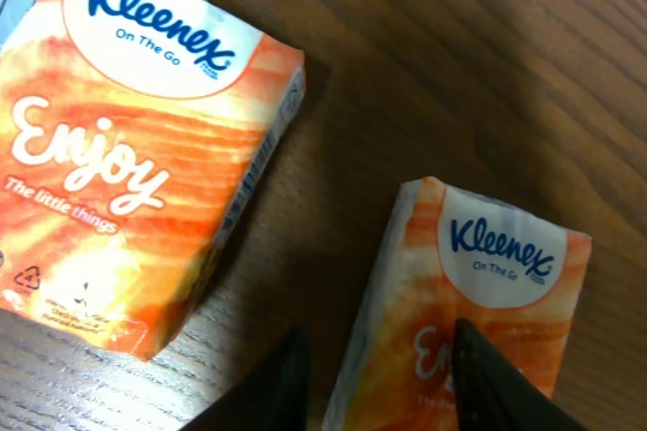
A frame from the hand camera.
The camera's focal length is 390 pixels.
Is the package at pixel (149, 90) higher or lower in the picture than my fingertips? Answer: higher
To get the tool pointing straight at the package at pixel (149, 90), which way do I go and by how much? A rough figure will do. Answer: 45 millimeters to the left; 61 millimeters up
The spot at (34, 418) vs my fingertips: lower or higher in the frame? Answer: lower
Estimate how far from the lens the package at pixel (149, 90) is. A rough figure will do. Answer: 78 millimeters
